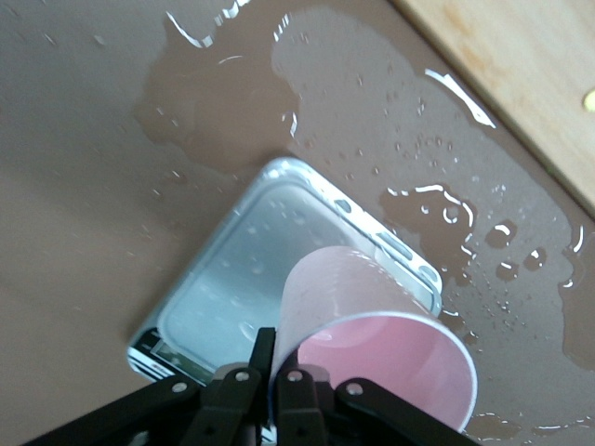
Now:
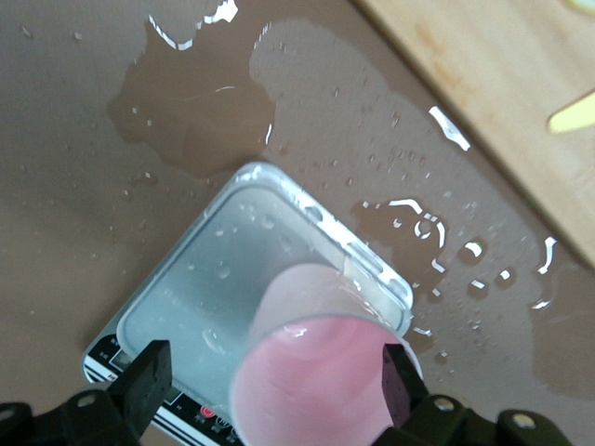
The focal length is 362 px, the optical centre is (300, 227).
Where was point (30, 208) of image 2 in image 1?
[67, 212]
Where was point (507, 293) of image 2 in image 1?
[537, 273]
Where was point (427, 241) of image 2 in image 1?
[455, 225]
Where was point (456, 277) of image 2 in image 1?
[484, 260]
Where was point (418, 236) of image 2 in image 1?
[447, 221]
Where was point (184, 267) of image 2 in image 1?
[219, 264]
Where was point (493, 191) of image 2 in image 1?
[523, 173]
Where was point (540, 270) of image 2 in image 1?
[572, 250]
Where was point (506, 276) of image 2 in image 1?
[536, 256]
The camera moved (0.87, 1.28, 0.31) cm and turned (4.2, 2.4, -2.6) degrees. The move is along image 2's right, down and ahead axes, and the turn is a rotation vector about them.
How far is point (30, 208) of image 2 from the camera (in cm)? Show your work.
In image 1: (67, 212)
Lens distortion: small
Without the rotation = (67, 212) rotated by (-4.2, -2.4, 2.6) degrees = (46, 227)
Shift in y = 227 - 208 = 19 px
Pixels from centre = 227 - 227 = 0 px
Depth = (focal length * move down - pixels from centre * move ahead) / shift = (362 * 1.28 - 0 * 0.31) / 19 = (463.36 - 0) / 19 = 463.36 / 19 = 24.4 cm
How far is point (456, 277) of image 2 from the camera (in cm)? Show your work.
In image 1: (484, 260)
Lens distortion: small
Without the rotation = (484, 260) rotated by (-4.2, -2.4, 2.6) degrees = (465, 294)
Shift in y = 294 - 277 = 17 px
Pixels from centre = 294 - 227 = 67 px
Depth = (focal length * move down - pixels from centre * move ahead) / shift = (362 * 1.28 - 67 * 0.31) / 17 = (463.36 - 20.77) / 17 = 442.59 / 17 = 26.0 cm
